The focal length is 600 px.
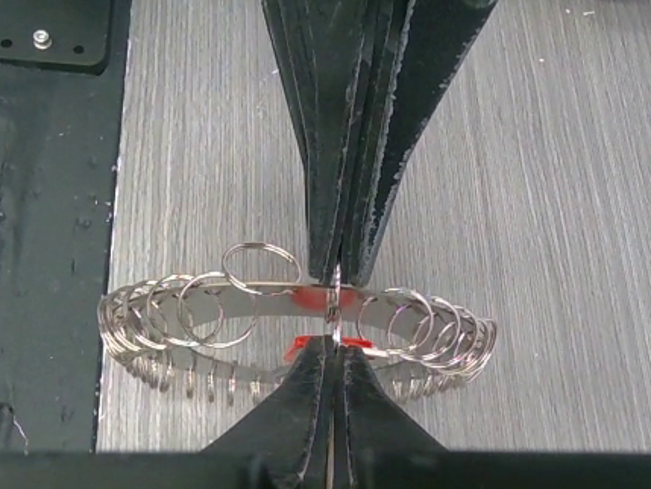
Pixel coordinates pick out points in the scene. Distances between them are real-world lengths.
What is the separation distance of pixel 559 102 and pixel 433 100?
34.8 centimetres

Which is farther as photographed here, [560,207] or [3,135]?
[560,207]

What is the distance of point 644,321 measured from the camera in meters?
0.374

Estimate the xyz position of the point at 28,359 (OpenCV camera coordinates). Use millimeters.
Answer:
(-154, 59, 307)

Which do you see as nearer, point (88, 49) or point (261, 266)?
point (261, 266)

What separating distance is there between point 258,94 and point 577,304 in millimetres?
242

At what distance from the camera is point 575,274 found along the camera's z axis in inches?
14.86

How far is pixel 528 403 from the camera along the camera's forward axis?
0.342 metres

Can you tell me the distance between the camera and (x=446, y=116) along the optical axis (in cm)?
40.3

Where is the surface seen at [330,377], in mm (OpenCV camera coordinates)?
(1, 27, 118)

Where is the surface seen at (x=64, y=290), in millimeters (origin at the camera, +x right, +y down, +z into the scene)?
(-140, 25, 322)

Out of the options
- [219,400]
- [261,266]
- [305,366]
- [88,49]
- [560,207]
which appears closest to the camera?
[305,366]

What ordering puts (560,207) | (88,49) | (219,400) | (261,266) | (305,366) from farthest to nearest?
1. (560,207)
2. (88,49)
3. (261,266)
4. (219,400)
5. (305,366)

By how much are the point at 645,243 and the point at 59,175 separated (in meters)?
0.373

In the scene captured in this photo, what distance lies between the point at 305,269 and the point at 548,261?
156mm

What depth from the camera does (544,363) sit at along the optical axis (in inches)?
13.86

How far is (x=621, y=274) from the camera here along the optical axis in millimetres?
383

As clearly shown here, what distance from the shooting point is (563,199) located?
39.6 cm

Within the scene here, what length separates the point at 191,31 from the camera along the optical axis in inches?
15.49

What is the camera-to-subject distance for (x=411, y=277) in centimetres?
35.8

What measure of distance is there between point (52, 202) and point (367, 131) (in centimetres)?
27.0

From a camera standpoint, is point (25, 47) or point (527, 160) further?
point (527, 160)
